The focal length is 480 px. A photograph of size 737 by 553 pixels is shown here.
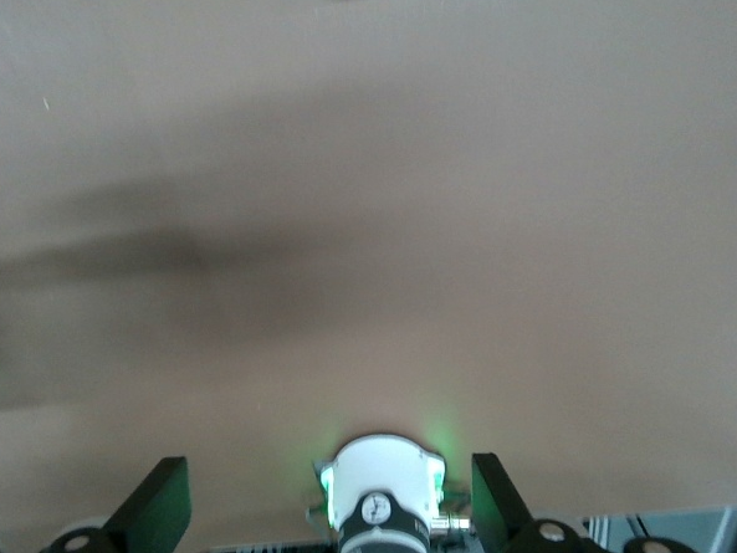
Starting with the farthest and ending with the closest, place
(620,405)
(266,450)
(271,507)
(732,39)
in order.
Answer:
1. (271,507)
2. (266,450)
3. (620,405)
4. (732,39)

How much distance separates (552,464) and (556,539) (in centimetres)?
71.0

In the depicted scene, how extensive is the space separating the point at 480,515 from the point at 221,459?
0.683 m

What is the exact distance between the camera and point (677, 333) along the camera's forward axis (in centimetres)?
60.8

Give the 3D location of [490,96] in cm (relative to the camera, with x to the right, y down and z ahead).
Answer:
(12.0, -17.7, 47.6)

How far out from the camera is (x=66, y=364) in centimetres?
64.3

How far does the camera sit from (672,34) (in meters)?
0.449

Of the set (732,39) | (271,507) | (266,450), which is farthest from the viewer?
(271,507)

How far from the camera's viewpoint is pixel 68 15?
1.458 ft

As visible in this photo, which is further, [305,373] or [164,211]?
[305,373]

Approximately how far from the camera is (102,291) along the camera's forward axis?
587 millimetres

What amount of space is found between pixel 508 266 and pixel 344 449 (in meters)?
0.364

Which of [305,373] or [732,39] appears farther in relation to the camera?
[305,373]

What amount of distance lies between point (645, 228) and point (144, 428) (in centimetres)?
71.9

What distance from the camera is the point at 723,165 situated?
1.662 feet

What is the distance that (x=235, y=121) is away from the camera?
48.9 centimetres

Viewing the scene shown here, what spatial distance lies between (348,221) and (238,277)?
152 mm

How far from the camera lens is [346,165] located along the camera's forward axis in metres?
0.510

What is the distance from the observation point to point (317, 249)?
0.557 metres

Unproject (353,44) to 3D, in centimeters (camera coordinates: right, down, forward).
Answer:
(-1.4, -21.9, 45.5)

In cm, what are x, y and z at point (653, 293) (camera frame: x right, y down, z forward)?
(34.4, 2.1, 58.2)

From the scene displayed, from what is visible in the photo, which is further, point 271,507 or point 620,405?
point 271,507

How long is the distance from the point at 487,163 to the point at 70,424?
27.09 inches
